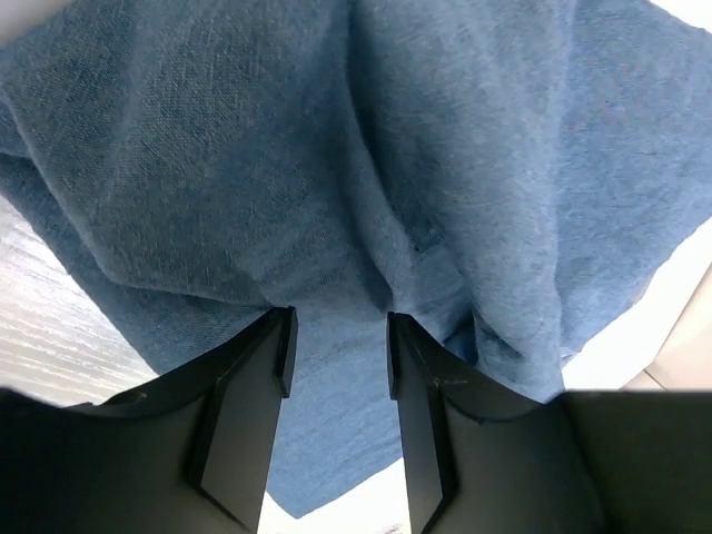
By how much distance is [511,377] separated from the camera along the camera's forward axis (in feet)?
0.419

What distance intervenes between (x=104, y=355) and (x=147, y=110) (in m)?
0.090

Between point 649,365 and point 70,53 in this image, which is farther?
point 649,365

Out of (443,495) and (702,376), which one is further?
(702,376)

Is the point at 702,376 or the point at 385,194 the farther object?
the point at 702,376

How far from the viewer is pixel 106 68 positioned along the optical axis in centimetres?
7.6

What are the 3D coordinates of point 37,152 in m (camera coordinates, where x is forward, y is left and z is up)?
(0.078, 0.058, 0.021)

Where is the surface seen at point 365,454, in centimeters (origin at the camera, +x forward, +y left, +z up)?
(30.5, -0.7, -12.8)

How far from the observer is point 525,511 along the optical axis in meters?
0.044

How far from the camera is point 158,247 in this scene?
96mm

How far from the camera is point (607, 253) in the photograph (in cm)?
19.3

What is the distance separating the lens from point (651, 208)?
0.182 meters

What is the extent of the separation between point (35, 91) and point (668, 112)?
0.193m

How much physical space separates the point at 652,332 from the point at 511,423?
0.737 metres

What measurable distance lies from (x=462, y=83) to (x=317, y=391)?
162mm

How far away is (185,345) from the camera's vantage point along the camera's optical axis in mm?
135

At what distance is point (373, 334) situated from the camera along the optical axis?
19.9 centimetres
